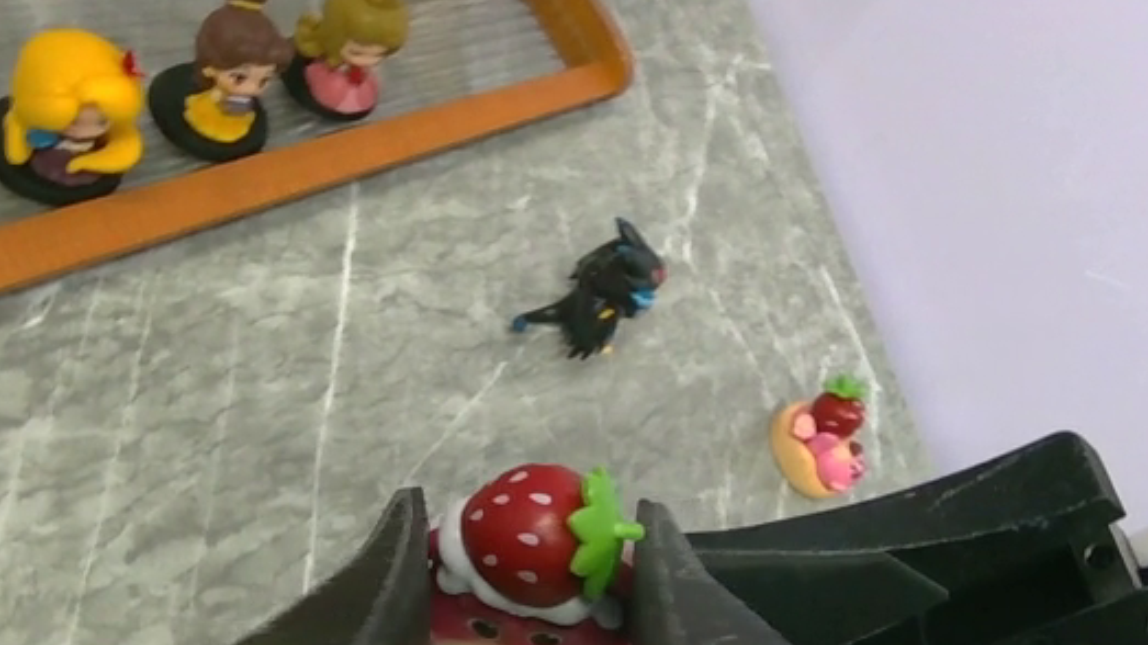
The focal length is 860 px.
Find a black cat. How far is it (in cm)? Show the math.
Location: (600, 295)
Endpoints: (561, 333), (651, 245)
Apparent span = √((651 - 561)² + (333 - 245)²) = 126 px
Physical span ≈ 6.3 cm
Distance from the camera = focal length · physical span / apparent span = 860 · 6.3 / 126 = 43.0 cm
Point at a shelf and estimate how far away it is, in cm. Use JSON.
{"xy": [325, 165], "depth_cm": 37.3}
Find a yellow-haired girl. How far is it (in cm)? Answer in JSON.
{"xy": [69, 104], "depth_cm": 26.5}
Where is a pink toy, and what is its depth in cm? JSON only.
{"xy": [826, 444], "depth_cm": 50.7}
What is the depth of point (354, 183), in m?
0.409
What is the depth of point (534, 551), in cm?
12.2
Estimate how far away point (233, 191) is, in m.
0.344
